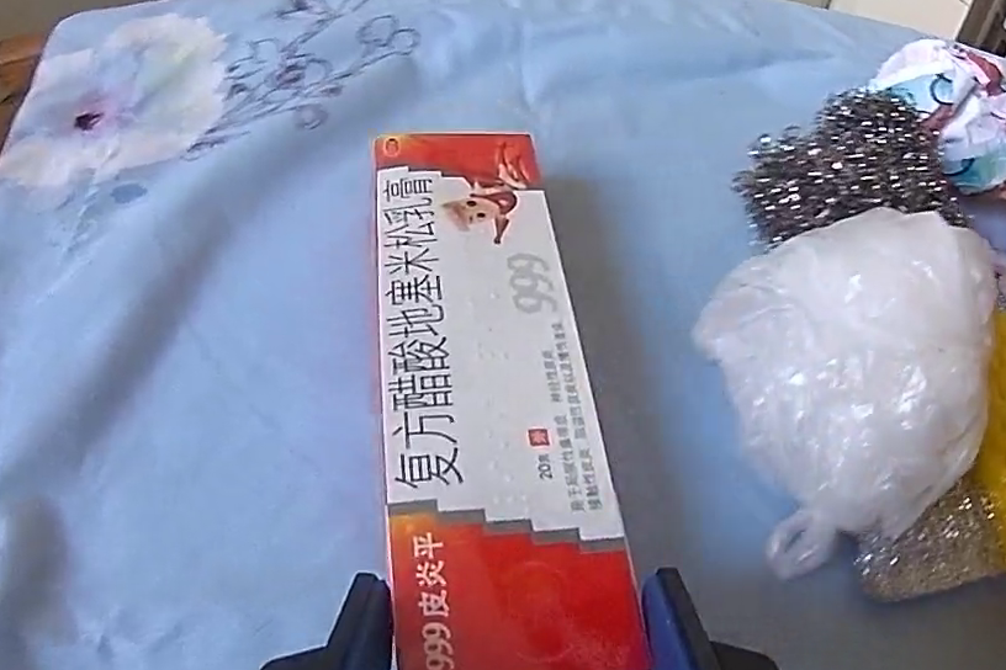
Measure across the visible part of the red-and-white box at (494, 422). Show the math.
Actual span ≈ 3.9 cm
Edge pixels: (383, 434), (595, 412)
Span in the image = √((595 − 383)² + (434 − 412)²) = 213 px
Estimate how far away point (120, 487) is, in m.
0.146
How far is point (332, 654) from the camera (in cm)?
9.6
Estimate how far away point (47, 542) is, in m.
0.135
